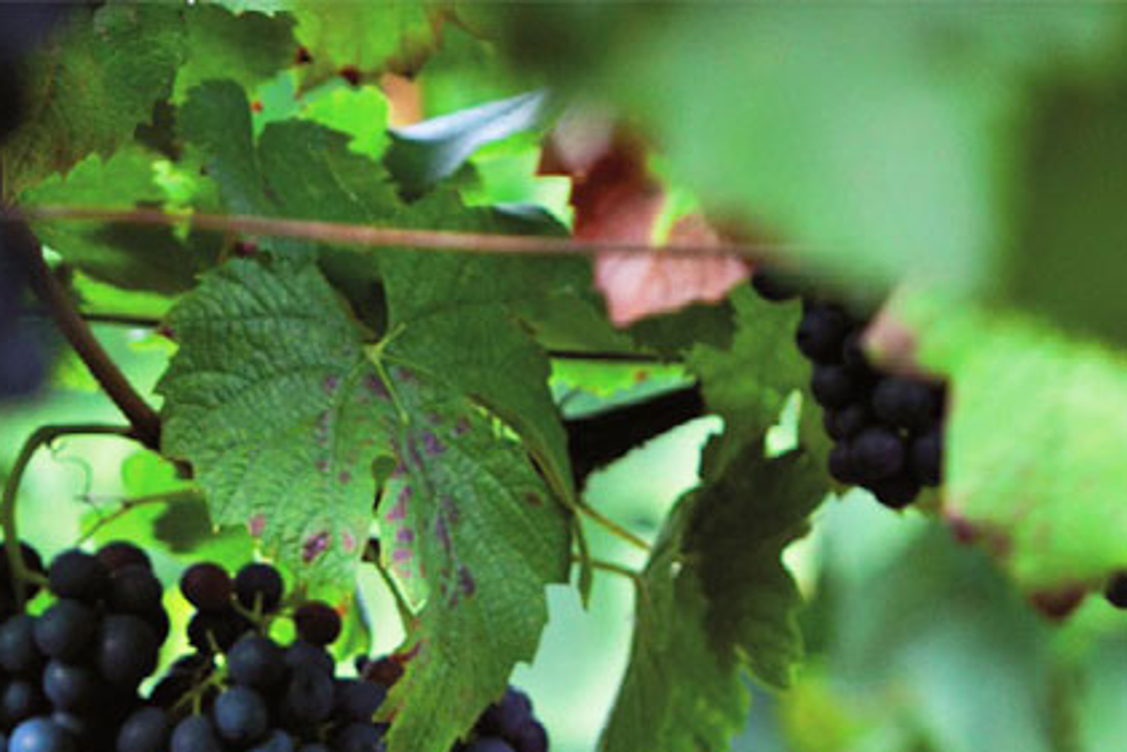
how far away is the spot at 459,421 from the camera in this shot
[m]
0.796
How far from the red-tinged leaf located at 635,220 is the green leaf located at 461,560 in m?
0.096
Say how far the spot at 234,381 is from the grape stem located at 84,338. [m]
0.034
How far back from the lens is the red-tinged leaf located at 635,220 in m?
0.733
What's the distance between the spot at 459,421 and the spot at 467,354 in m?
0.018
